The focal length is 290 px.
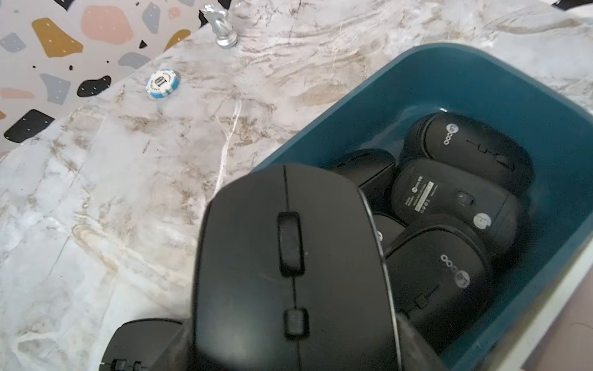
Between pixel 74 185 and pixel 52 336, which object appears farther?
pixel 74 185

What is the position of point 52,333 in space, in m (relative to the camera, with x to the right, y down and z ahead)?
(-0.210, 0.117, 0.258)

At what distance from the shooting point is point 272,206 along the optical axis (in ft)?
0.289

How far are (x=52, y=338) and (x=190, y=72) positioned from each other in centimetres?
28.8

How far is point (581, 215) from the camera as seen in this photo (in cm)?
17.5

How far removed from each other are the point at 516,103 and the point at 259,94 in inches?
9.63

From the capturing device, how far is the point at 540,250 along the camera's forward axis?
0.183 metres

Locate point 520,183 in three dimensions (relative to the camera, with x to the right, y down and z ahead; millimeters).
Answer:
(174, -2, 226)

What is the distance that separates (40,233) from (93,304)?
0.106 meters

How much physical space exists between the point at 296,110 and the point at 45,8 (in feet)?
1.088

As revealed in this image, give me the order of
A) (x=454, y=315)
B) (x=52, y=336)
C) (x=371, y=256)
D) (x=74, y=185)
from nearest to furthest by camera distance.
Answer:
(x=371, y=256) < (x=454, y=315) < (x=52, y=336) < (x=74, y=185)

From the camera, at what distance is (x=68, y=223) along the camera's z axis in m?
0.301

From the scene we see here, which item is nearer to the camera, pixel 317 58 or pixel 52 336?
pixel 52 336

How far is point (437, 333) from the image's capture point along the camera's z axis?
0.564 ft

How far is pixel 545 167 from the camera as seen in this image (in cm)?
22.1

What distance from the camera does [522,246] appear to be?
0.196 meters

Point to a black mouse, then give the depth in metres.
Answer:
(293, 289), 0.079 metres

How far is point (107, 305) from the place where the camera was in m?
0.260
